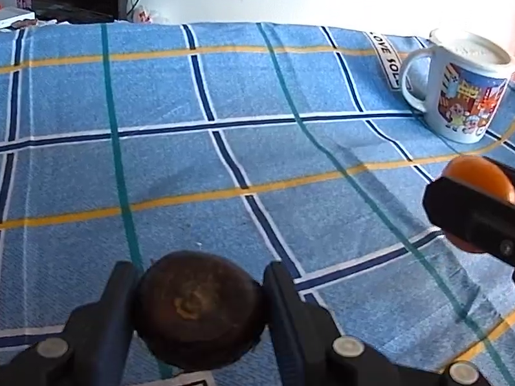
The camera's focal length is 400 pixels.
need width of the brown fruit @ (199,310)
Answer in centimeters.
3.6
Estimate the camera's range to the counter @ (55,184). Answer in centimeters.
24.4
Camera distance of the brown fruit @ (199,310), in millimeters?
100
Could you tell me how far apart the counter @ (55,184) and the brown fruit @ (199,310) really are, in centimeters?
17.4
